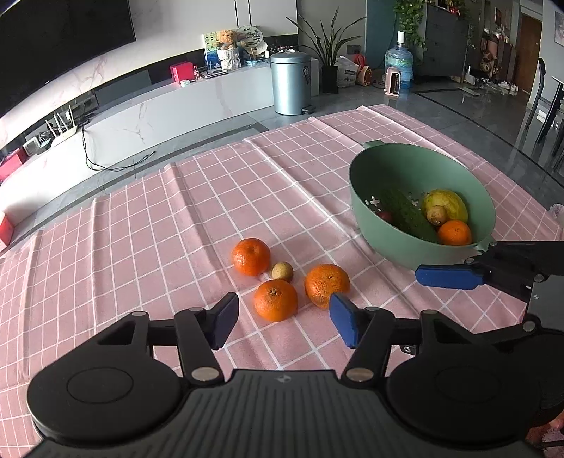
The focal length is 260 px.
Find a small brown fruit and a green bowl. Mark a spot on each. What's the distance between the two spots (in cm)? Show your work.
Small brown fruit: at (282, 271), depth ≈ 27.7 cm
Green bowl: at (420, 173), depth ≈ 35.1 cm
Offset in the image plane ≈ 24.6 cm
Depth offset = 35.1 − 27.7 = 7.4 cm
Total distance = √(offset in the image plane² + depth offset²) = √(24.6² + 7.4²) = 25.7 cm
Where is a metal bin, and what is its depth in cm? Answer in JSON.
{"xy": [291, 83], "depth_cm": 139.4}
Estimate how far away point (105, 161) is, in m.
1.291
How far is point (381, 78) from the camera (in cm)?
208.8
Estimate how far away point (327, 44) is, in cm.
160.1
